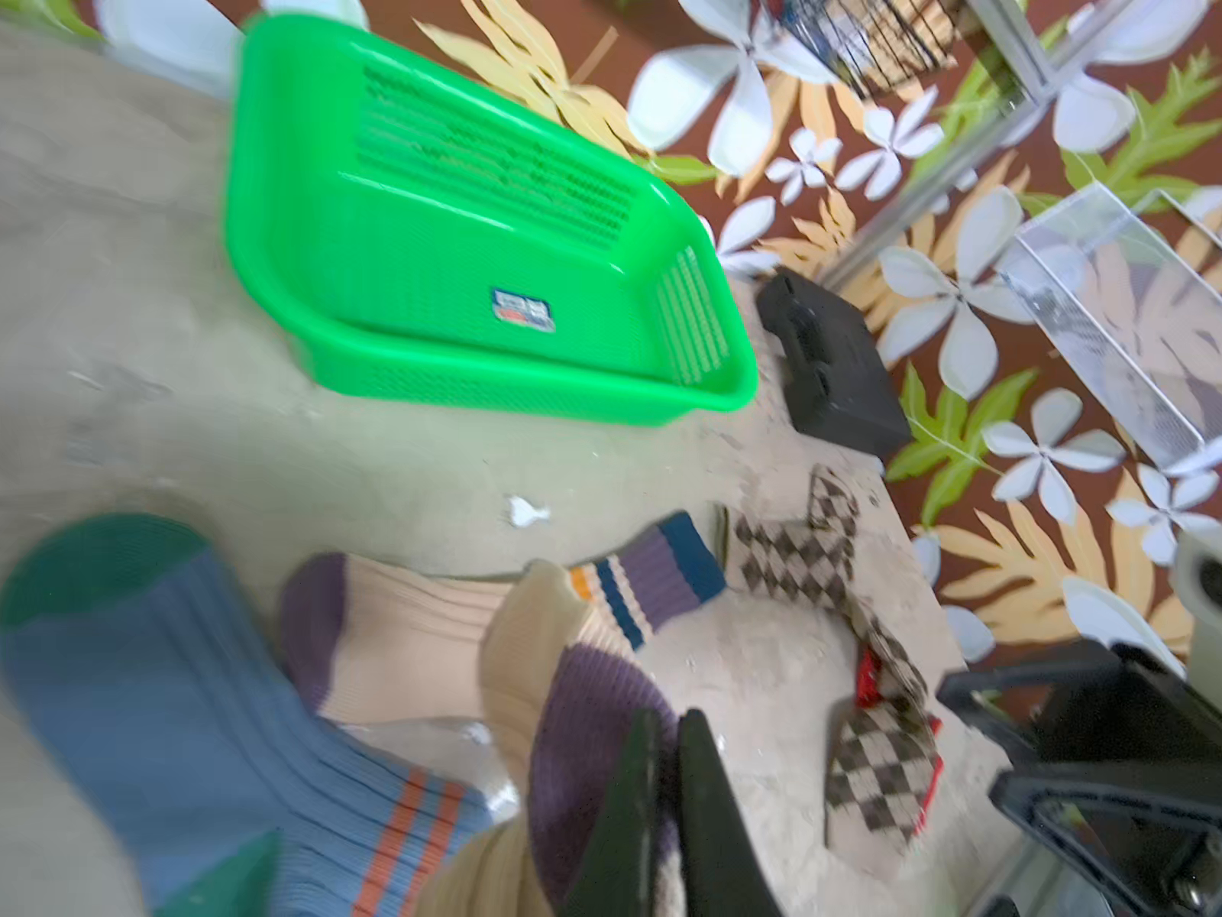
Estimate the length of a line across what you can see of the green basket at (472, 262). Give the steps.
Actual size: about 37.7 cm
Opposite edges: (228, 193), (711, 248)
Size in the image = sqrt((711 - 228)^2 + (248 - 193)^2) = 486 px
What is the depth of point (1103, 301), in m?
0.60
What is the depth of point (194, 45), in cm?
38.5
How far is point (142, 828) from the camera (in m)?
0.20
